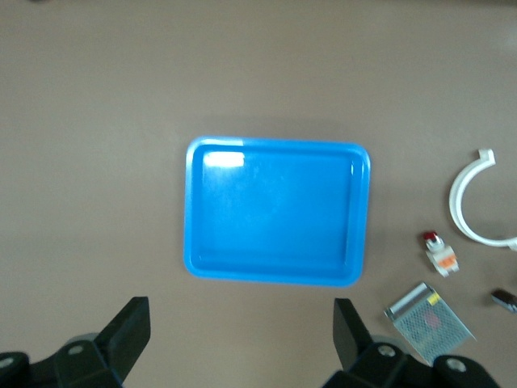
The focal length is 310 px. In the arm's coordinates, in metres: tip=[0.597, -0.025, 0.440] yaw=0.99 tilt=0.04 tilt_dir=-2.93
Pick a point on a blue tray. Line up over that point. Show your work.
Blue tray: at (275, 208)
Going straight down, the gripper lands at: (262, 215)
Offset right in the image ≈ 0.027 m
Offset up in the image ≈ 0.014 m
Image right, in the arm's axes = (cos(yaw), sin(yaw)) = (cos(0.99), sin(0.99)) = (0.549, 0.836)
Image up, in the arm's axes = (-sin(yaw), cos(yaw)) = (-0.836, 0.549)
Move = offset right × image right + offset up × image up = 0.027 × (0.549, 0.836) + 0.014 × (-0.836, 0.549) = (0.003, 0.030) m
Target = tip + move = (0.597, -0.025) + (0.003, 0.030) = (0.600, 0.005) m
Distance to move = √(0.003² + 0.030²) = 0.030 m
Lined up before the move (within 0.02 m)? 0.030 ≥ 0.02, so no
